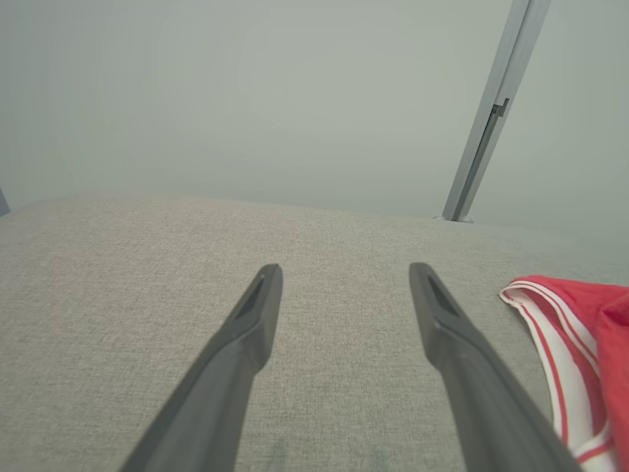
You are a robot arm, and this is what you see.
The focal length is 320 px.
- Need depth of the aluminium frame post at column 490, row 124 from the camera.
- 63.0 cm
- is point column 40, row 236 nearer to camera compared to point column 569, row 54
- yes
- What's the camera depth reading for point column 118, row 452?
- 15.2 cm
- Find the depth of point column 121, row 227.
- 33.2 cm
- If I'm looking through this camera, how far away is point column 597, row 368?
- 18.6 cm
